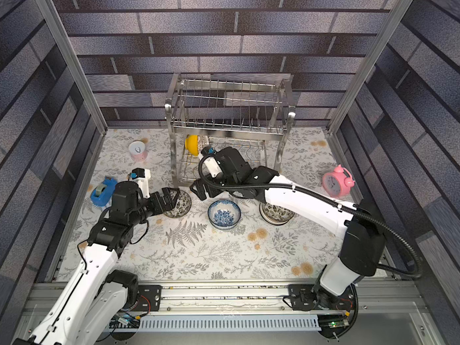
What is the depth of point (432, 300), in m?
0.726
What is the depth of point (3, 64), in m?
0.651
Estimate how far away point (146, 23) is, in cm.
87.8
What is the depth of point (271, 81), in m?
1.071
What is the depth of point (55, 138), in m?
0.888
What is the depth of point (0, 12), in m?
0.642
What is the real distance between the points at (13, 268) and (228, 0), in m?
1.079
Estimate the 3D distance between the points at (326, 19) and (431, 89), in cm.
40.9
